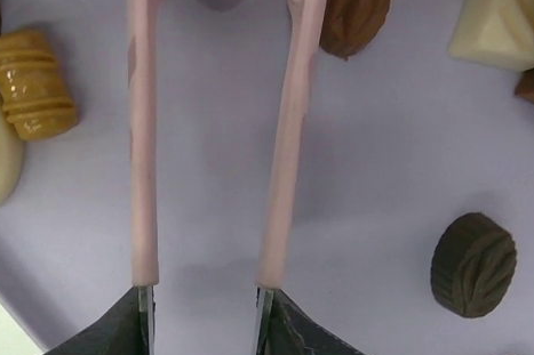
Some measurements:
how much to nudge the hand left or right for the cream-white rectangular chocolate at (496,39)

8.5 cm right.

How far ahead, along the approach direction, is the lilac tray at (429,148) from the gripper fingers?

Roughly 4.6 cm.

What side-to-side motion aligns the claw with the lilac tray at (429,148)?

7.5 cm right.

How far is the cream-white rectangular chocolate at (496,39) in front of your fingers, counting only the gripper's forward direction?

Roughly 5.3 cm.

